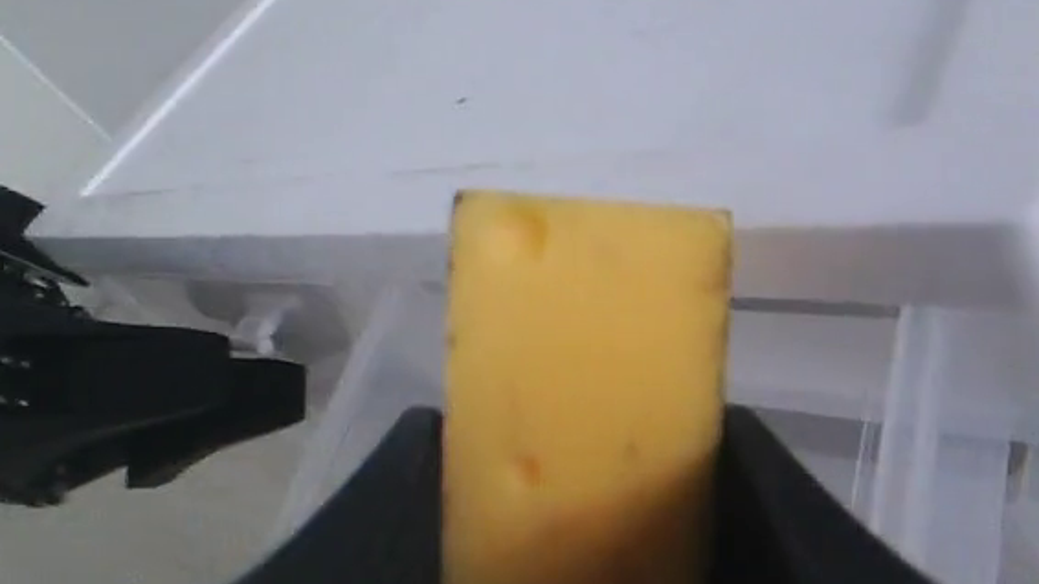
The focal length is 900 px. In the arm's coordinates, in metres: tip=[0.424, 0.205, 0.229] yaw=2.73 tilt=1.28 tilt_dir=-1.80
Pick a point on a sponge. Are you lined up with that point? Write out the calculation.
Sponge: pixel (584, 382)
Where the gripper would land, going straight down: (579, 470)
Offset right in the picture ≈ 0.012 m
Offset up in the picture ≈ -0.006 m, after correcting for the viewing angle (in raw pixels, the point is above the landing spot)
Picture right, in the arm's axes = (cos(yaw), sin(yaw)) = (cos(2.73), sin(2.73)) = (-0.916, 0.400)
Picture up, in the arm's axes = (-sin(yaw), cos(yaw)) = (-0.400, -0.916)
Move = offset right · picture right + offset up · picture up = 0.012 · (-0.916, 0.400) + (-0.006) · (-0.400, -0.916) = (-0.009, 0.010) m
Target = tip + move = (0.424, 0.205) + (-0.009, 0.010) = (0.415, 0.215) m
Length of the move = √((-0.009)² + 0.010²) = 0.013 m
Lined up (within 0.02 m)? 0.013 < 0.02, so yes
